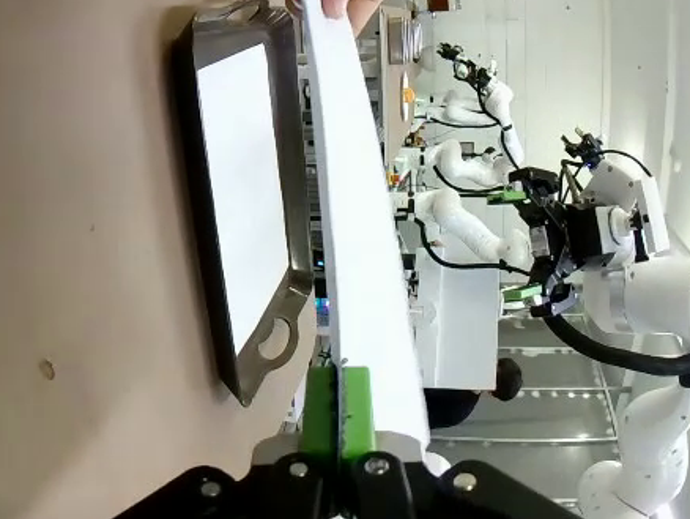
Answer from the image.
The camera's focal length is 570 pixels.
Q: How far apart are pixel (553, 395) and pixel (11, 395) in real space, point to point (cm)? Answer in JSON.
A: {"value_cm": 441.3}
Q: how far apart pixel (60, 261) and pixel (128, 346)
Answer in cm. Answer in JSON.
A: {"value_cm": 10.2}
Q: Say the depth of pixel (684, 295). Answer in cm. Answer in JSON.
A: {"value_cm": 57.2}
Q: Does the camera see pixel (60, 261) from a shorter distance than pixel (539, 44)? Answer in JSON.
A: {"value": true}
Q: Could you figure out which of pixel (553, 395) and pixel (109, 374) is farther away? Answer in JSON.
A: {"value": "pixel (553, 395)"}
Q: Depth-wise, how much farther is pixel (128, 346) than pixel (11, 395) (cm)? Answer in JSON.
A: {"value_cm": 12.4}
